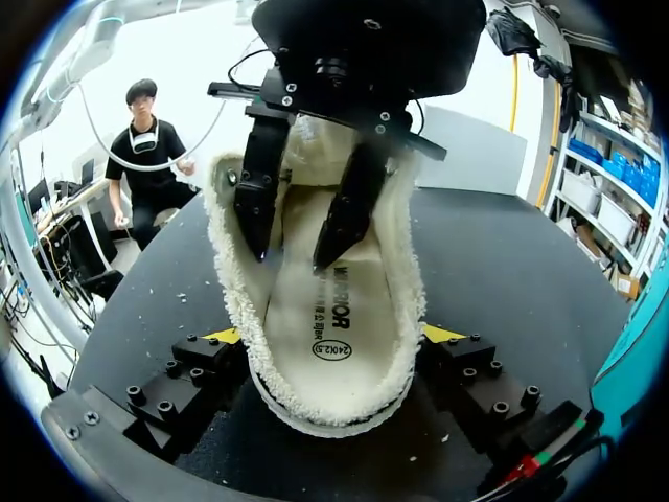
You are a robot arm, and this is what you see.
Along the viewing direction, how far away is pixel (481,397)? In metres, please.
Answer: about 0.044 m
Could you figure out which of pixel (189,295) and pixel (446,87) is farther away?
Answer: pixel (189,295)
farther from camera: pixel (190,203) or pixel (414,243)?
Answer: pixel (190,203)
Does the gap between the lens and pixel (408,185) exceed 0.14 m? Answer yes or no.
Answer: no
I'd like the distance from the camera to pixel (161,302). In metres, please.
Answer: about 0.130 m
